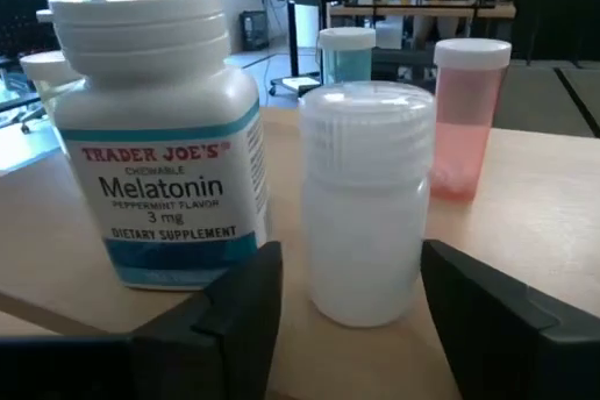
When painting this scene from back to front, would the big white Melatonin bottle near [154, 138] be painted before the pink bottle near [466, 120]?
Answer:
No
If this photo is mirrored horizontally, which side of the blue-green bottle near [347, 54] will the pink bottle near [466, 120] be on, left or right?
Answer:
Left
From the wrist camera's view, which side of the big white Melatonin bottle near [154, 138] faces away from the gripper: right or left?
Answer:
Left
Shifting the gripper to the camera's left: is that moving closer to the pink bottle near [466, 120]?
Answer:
No
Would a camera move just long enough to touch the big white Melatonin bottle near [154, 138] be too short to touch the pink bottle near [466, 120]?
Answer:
Yes
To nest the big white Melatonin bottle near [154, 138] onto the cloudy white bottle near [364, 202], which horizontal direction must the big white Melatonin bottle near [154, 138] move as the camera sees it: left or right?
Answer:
Right
